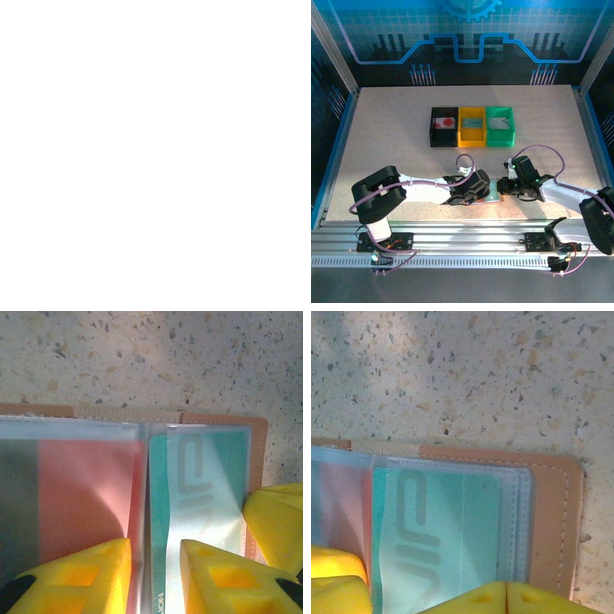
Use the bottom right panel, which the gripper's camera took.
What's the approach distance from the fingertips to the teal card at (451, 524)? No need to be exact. 0.02 meters
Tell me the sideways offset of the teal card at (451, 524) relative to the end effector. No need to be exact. left: 0.02 meters
